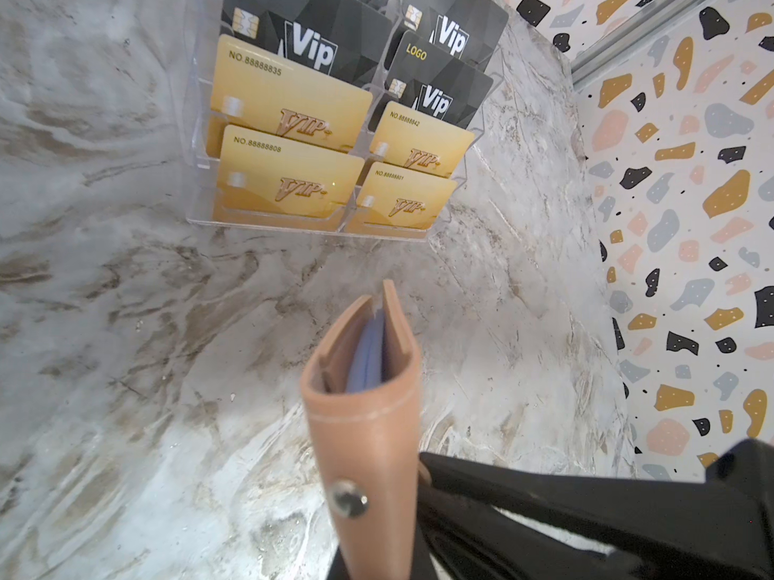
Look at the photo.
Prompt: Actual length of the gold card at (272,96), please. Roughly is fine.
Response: 3 inches

